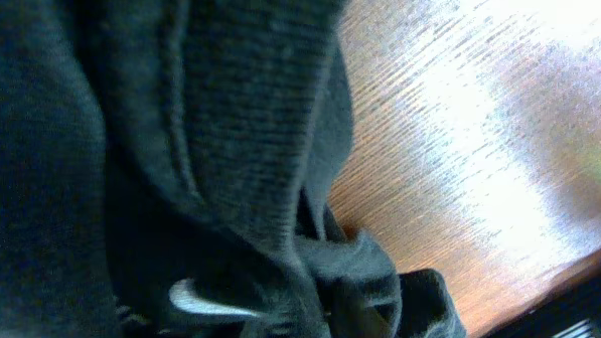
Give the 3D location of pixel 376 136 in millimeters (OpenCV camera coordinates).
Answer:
(26, -11, 111)

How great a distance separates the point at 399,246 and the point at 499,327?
0.17 metres

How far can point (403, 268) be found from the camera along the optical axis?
16.4 cm

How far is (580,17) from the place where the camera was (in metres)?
0.10

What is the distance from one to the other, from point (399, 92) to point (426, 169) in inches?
1.51

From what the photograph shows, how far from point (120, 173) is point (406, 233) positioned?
0.389 ft

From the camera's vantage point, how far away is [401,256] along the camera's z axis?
0.16 metres

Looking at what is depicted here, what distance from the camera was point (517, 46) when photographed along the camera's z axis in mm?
105

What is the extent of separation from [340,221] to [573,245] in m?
0.17

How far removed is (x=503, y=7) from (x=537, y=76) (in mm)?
33

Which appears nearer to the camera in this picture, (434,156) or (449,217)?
(434,156)

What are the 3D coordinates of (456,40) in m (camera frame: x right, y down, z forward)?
(0.047, -0.038, 0.098)

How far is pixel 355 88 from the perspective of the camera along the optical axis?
3.89 inches

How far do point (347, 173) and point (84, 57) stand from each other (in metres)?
0.08

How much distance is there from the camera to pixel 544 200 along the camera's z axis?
6.37 inches

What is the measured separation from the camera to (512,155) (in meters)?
0.14

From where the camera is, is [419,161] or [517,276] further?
[517,276]

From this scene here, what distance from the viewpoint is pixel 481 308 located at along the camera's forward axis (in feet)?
0.72

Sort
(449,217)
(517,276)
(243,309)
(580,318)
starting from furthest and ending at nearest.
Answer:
(580,318) > (517,276) > (449,217) > (243,309)

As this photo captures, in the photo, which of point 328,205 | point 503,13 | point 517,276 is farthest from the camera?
point 517,276

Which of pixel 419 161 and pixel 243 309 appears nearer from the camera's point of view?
pixel 243 309

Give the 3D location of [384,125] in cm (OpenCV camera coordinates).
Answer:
(2.8, -1.5, 10.9)

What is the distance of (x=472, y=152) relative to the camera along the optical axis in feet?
0.42
